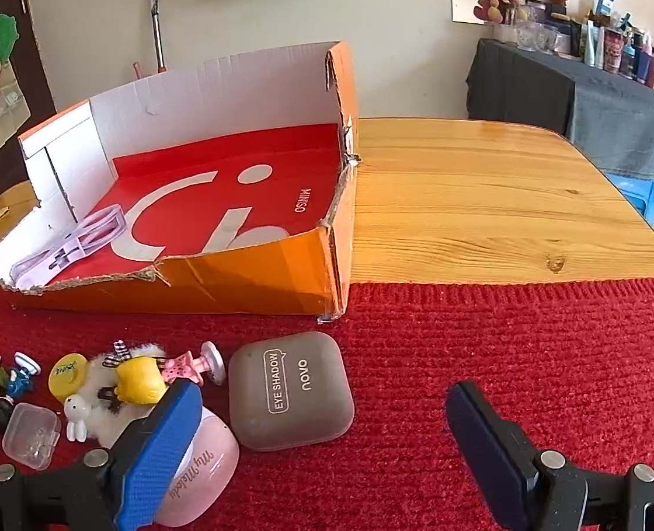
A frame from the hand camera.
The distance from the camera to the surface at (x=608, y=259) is 7.9 in.
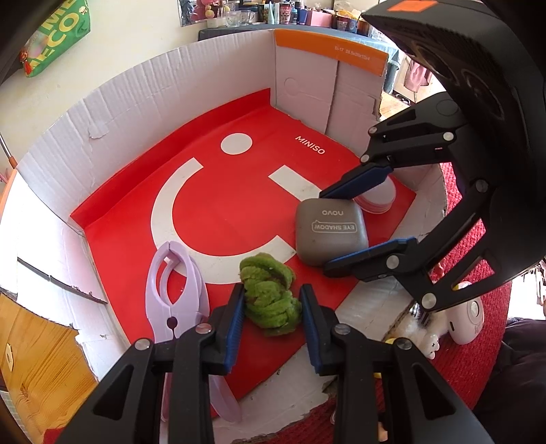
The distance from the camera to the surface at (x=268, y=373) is 4.2 in.
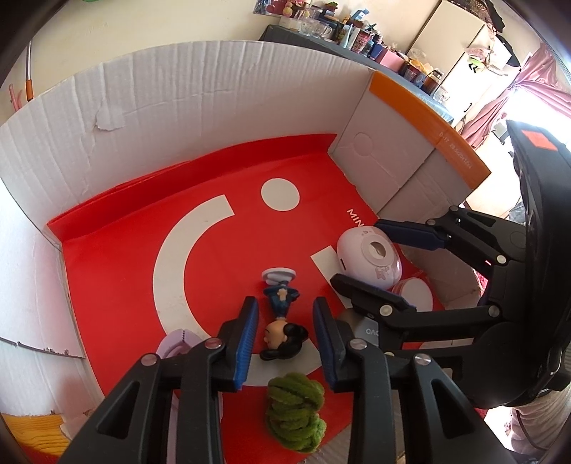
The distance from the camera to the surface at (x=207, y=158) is 5.5 in.
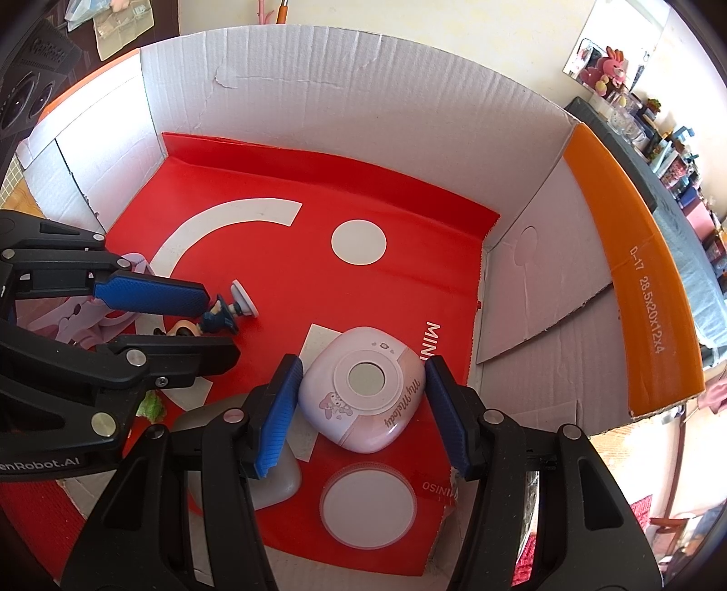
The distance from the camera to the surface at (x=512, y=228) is 5.8 in.
